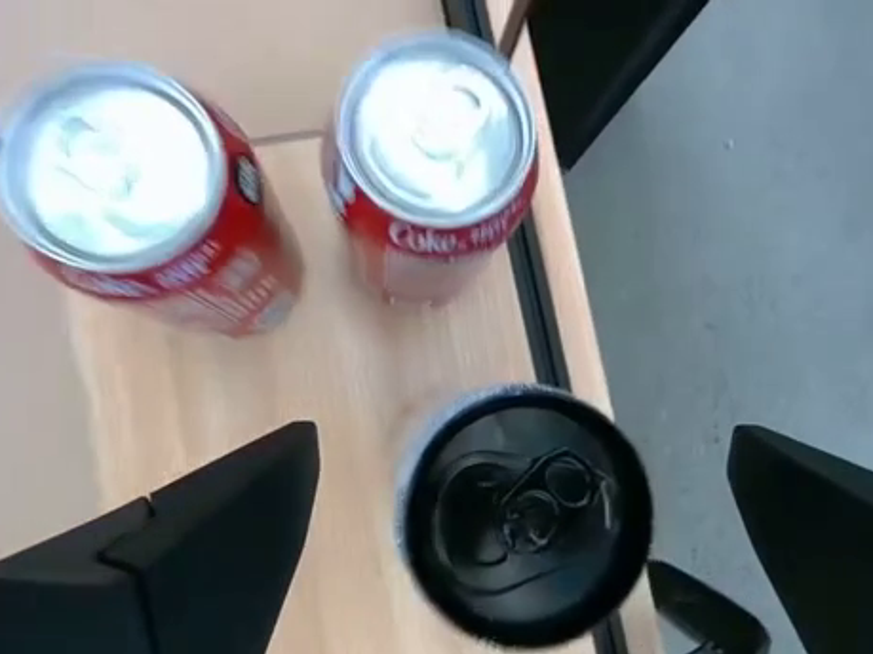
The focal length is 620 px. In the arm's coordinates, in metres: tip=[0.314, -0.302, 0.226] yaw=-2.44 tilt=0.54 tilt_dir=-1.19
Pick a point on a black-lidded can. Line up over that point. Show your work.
Black-lidded can: pixel (523, 512)
Spot straight below the gripper: (509, 449)
Gap right in the image ≈ 0.002 m
Gap up in the image ≈ -0.013 m
Image right, in the arm's axes = (cos(yaw), sin(yaw)) = (cos(-2.44), sin(-2.44)) = (-0.764, -0.645)
Image up, in the arm's axes = (-sin(yaw), cos(yaw)) = (0.645, -0.764)
Move = gap right × image right + gap up × image up = 0.002 × (-0.764, -0.645) + (-0.013) × (0.645, -0.764) = (-0.010, 0.009) m
Goal = tip + move = (0.314, -0.302) + (-0.010, 0.009) = (0.304, -0.293) m
Distance to move = √((-0.010)² + 0.009²) = 0.013 m
Lined up before the move (within 0.02 m)? 0.013 < 0.02, so yes
